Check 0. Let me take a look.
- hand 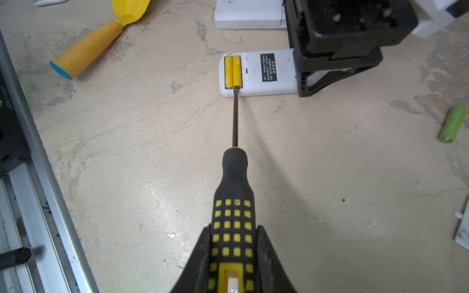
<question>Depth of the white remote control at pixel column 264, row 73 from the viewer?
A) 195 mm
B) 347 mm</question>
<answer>A)</answer>
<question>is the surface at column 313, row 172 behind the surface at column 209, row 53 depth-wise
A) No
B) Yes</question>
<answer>A)</answer>
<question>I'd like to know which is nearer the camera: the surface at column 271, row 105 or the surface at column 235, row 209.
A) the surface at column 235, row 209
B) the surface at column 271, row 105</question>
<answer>A)</answer>
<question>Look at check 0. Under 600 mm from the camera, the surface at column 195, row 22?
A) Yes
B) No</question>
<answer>A)</answer>
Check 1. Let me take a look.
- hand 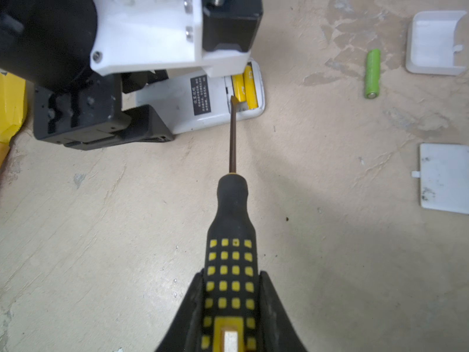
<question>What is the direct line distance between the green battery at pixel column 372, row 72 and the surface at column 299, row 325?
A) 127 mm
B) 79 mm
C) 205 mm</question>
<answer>C)</answer>
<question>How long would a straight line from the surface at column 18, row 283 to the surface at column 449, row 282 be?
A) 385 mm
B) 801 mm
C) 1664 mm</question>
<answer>A)</answer>
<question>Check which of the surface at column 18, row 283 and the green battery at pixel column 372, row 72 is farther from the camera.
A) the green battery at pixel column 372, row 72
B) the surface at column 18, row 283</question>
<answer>B)</answer>
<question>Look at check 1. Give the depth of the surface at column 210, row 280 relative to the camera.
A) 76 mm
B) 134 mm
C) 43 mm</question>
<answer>A)</answer>
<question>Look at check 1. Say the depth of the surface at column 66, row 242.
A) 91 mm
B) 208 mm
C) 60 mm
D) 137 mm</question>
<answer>B)</answer>
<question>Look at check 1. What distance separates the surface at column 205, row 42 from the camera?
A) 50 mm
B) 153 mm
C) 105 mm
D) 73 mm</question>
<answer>C)</answer>
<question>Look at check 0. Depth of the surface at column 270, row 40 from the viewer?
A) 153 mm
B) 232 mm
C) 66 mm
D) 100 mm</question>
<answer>B)</answer>
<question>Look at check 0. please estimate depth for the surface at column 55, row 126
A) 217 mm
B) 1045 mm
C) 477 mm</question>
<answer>A)</answer>
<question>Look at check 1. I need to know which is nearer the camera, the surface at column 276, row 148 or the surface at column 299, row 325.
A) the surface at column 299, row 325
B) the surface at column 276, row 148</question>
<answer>A)</answer>
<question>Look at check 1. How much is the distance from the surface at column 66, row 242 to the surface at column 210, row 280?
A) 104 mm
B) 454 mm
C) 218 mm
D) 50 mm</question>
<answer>C)</answer>
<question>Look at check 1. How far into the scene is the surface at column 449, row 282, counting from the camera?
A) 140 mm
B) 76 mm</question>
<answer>A)</answer>
